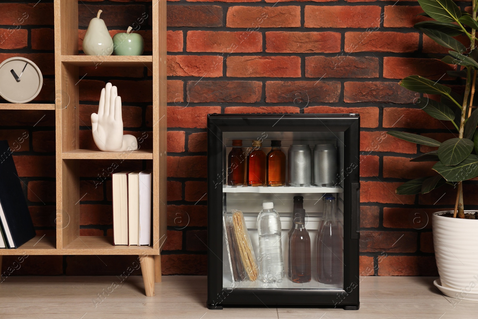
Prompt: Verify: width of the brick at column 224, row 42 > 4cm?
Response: Yes

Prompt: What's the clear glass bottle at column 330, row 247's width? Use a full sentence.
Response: The breadth of the clear glass bottle at column 330, row 247 is about 7cm.

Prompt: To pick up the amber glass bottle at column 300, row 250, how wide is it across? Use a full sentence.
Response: Edge to edge, the amber glass bottle at column 300, row 250 spans 5cm.

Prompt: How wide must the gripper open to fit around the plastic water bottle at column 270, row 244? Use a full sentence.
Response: For the plastic water bottle at column 270, row 244, the width is 6cm.

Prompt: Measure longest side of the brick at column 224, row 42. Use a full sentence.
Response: A ruler laid along the brick at column 224, row 42 would read about 24cm.

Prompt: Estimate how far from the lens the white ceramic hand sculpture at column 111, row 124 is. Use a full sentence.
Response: The camera sees the white ceramic hand sculpture at column 111, row 124 at a depth of 137cm.

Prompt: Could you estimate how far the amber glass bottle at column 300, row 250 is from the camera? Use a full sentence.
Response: From the lens, the amber glass bottle at column 300, row 250 is about 140cm away.

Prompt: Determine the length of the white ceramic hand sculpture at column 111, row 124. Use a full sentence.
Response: At its longest, the white ceramic hand sculpture at column 111, row 124 measures roughly 19cm.

